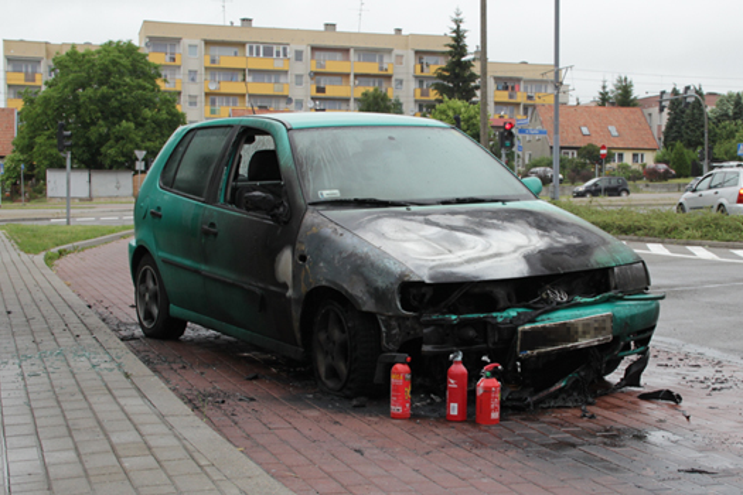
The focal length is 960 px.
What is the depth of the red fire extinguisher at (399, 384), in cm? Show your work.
Edges: (400, 362), (400, 419)
True span ~ 29.4 cm
Apparent span = 419 - 362 = 57 px
Depth = focal length * true span / apparent span = 960 * 29.4 / 57 = 495.2 cm
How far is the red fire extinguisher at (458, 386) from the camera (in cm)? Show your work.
Edges: (457, 351), (455, 421)
True span ~ 35.9 cm
Apparent span = sqrt((457 - 455)**2 + (421 - 351)**2) = 70 px
Depth = focal length * true span / apparent span = 960 * 35.9 / 70 = 492.3 cm
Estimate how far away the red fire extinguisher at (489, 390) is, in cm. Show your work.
Edges: (488, 364), (488, 425)
True span ~ 30.8 cm
Apparent span = 425 - 364 = 61 px
Depth = focal length * true span / apparent span = 960 * 30.8 / 61 = 484.7 cm
